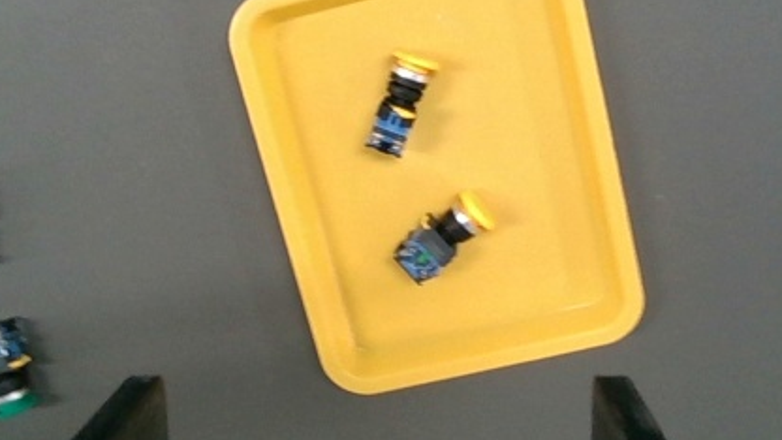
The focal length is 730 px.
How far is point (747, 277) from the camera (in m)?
0.60
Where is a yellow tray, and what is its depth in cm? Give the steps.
Pixel: (510, 128)
Edge pixels: (276, 206), (608, 123)
Span in pixels = √((608 − 276)² + (206 − 123)²) = 342 px
Real span ≈ 26.5 cm
Depth = focal length × real span / span in pixels = 730 × 26.5 / 342 = 56.6 cm
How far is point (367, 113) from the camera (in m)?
0.59
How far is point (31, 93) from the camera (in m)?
0.60
